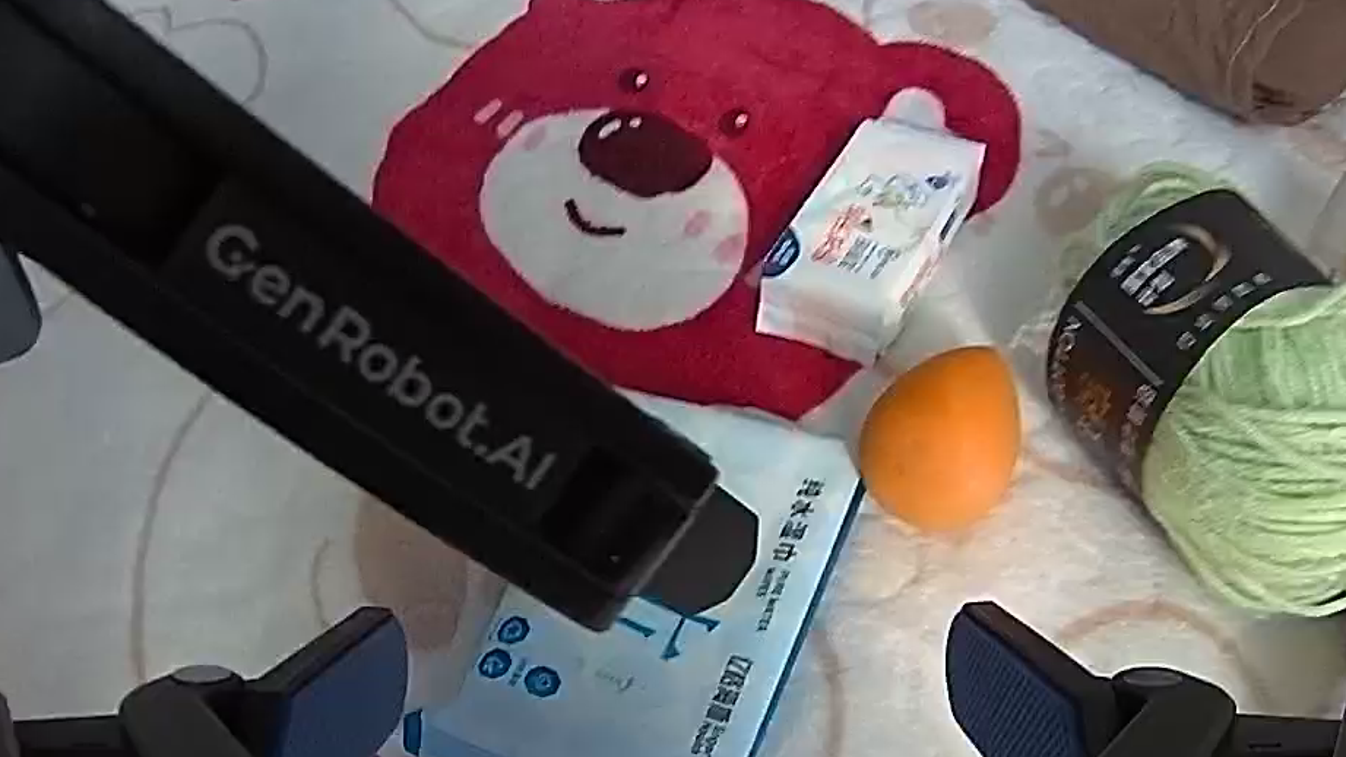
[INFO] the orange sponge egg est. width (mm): 42
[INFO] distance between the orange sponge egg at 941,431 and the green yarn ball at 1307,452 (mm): 89
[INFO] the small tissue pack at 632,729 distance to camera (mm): 229
